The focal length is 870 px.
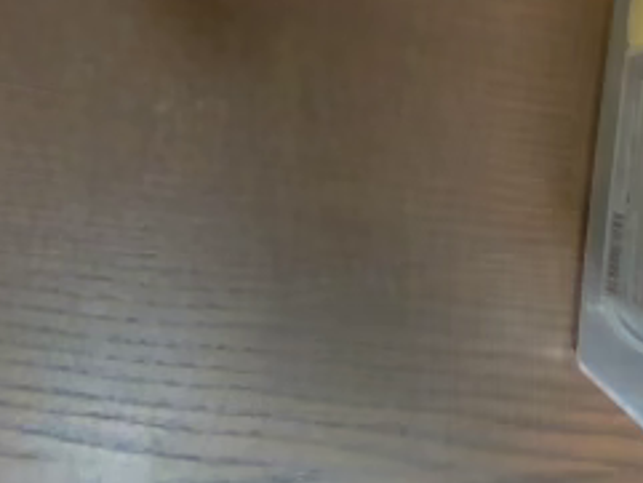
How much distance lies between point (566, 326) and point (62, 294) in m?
0.17

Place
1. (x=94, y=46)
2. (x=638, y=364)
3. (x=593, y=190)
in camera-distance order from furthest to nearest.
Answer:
(x=593, y=190), (x=94, y=46), (x=638, y=364)

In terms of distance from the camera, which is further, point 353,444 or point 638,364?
point 353,444

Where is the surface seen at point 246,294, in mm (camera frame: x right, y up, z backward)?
(-23, -18, -291)

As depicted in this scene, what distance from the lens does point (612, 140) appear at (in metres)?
0.28

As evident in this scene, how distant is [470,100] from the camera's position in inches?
11.46

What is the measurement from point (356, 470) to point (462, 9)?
0.16m

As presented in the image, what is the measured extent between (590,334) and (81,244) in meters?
0.17

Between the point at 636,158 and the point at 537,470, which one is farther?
the point at 537,470

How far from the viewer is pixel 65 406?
0.29 meters

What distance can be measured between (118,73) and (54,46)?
2.0 cm

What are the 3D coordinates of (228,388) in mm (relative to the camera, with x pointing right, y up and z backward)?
(-30, -49, -294)

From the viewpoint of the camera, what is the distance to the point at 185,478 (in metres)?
0.30

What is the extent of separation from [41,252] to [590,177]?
18.5cm

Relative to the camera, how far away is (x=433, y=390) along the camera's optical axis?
0.30 m

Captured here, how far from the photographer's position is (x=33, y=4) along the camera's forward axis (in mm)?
270

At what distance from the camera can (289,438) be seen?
299 millimetres

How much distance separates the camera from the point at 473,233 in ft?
0.98

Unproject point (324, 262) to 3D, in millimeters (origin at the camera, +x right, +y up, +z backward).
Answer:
(2, -7, -292)

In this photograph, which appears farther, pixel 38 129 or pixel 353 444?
pixel 353 444

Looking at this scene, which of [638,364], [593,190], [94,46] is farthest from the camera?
[593,190]

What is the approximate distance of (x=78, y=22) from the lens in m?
0.27
